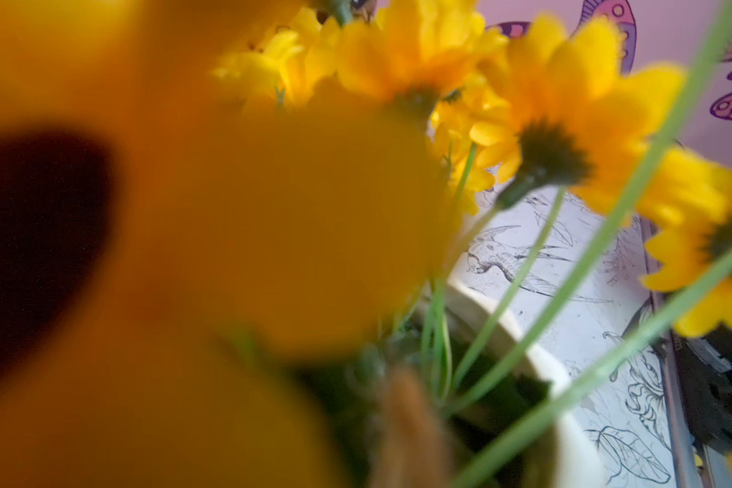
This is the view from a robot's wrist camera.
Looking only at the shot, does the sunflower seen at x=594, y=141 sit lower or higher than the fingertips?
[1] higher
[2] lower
1
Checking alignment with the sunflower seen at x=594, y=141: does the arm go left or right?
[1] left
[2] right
2
